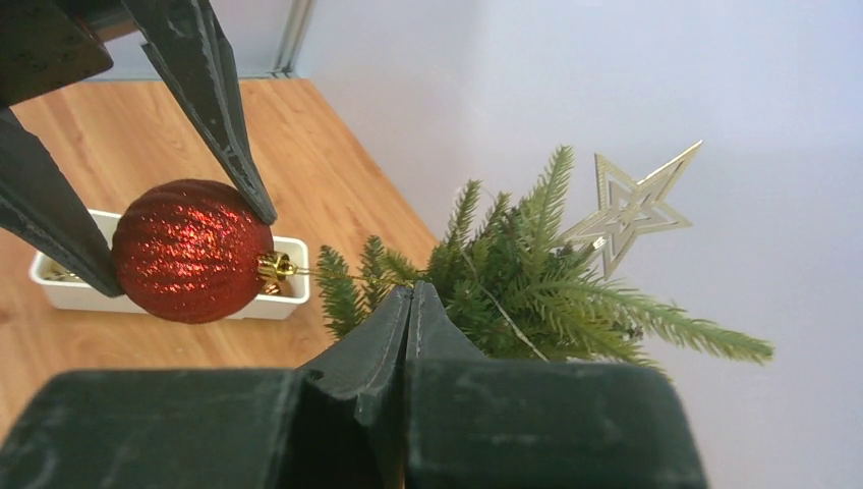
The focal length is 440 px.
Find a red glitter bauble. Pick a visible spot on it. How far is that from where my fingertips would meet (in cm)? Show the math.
Where the fingertips would meet: at (409, 295), depth ~ 14.9 cm
Red glitter bauble: at (192, 238), depth ~ 15.3 cm
Forward = object depth - fingertip depth = 15.3 - 14.9 = 0.4 cm
Right of the fingertips ~ -7.7 cm
Down from the fingertips ~ -1.9 cm
Distance = sqrt(forward**2 + right**2 + down**2) = sqrt(0.4**2 + (-7.7)**2 + (-1.9)**2) = 7.9 cm
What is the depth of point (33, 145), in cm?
15.5
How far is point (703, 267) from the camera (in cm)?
55.3
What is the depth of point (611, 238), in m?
0.250
